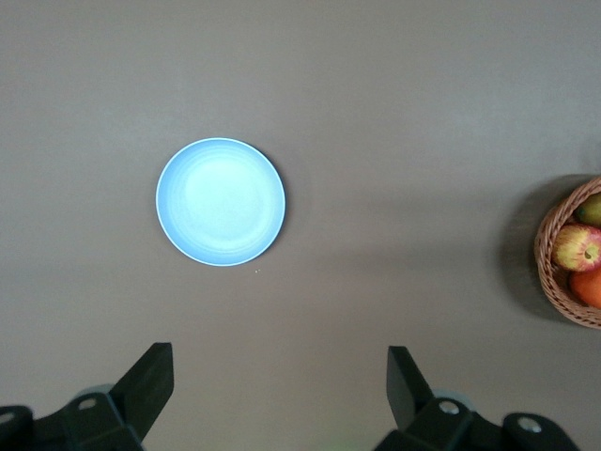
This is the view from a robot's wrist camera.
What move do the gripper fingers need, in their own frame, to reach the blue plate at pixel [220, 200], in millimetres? Left 121 mm, up 71 mm and forward 417 mm
